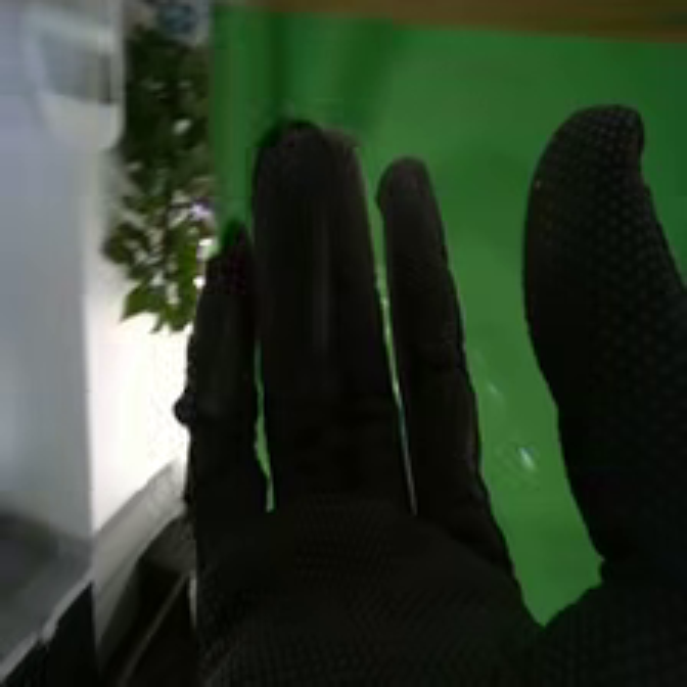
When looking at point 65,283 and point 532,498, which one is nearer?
point 532,498

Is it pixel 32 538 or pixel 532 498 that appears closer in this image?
pixel 532 498

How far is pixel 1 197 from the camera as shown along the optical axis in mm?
2183

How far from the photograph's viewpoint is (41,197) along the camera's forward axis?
2.15 meters

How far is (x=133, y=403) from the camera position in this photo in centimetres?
255.2

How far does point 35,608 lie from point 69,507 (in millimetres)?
368

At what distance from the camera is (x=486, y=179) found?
1.01 m

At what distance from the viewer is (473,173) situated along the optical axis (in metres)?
1.02

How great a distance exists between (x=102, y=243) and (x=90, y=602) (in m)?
1.38

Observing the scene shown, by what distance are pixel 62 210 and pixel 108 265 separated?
0.978ft

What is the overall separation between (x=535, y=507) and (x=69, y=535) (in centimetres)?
291.4

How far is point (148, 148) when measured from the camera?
2250 millimetres

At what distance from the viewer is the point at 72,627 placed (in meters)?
2.24

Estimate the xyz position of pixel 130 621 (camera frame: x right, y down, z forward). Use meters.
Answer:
(-1.612, 1.174, 2.556)

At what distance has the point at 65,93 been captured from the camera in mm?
2046

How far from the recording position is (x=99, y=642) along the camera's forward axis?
7.754ft

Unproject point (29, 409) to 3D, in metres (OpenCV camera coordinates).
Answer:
(-2.165, 0.263, 2.340)

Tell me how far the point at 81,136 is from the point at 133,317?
0.70m

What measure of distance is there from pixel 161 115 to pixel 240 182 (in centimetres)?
147.8

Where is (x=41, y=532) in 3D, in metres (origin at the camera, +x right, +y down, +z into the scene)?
(-2.172, 0.765, 2.443)

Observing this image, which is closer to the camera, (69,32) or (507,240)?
(507,240)
